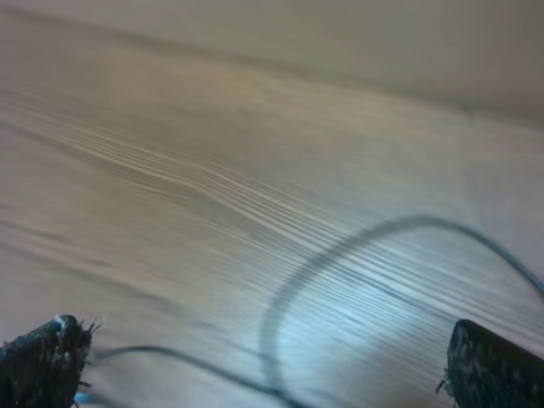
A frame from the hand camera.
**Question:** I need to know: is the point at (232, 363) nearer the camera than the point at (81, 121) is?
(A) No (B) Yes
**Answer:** B

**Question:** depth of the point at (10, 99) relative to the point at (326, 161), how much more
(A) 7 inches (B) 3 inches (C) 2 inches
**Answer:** A

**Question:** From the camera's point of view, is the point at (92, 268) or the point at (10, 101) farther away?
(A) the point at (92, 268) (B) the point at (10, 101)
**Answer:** B

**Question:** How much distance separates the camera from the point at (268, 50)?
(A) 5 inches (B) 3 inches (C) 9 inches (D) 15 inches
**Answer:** D

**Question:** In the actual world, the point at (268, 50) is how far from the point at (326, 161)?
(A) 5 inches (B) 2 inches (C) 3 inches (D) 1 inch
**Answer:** A

